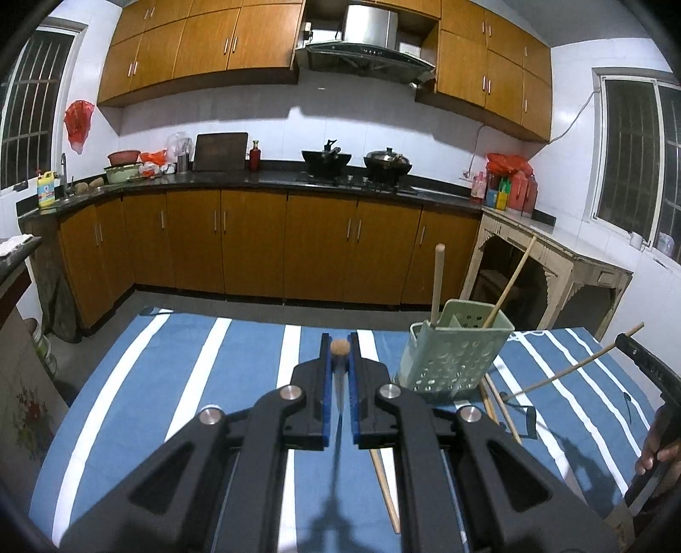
Estimate the distance between the camera and the green holder near (x=455, y=362). [cm] roughly 30.8 centimetres
For the log: distance between the green holder near (x=455, y=362) and the tabletop near (x=178, y=383) (cm)? roughly 39.1 centimetres
Determine the distance from point (x=152, y=215) to point (x=176, y=323). [cm] roughly 133.1 centimetres
Depth of the tabletop near (x=178, y=383) from the viewer (cm)? roughly 30.7 centimetres
Estimate depth: point (x=176, y=246). [cm] roughly 141.6 centimetres
Determine the distance from point (x=444, y=381) to point (x=190, y=350). [cm] roughly 39.9 centimetres
I'd like the distance from the camera to point (x=459, y=187). [cm] roughly 194.5 centimetres
